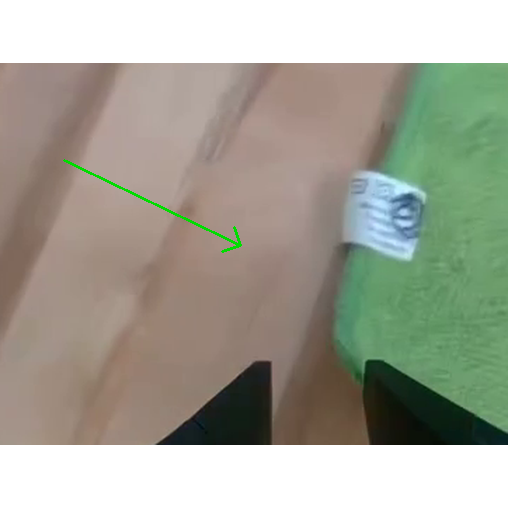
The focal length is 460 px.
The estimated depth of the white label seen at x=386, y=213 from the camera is 125mm.
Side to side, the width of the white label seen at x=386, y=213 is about 21mm.
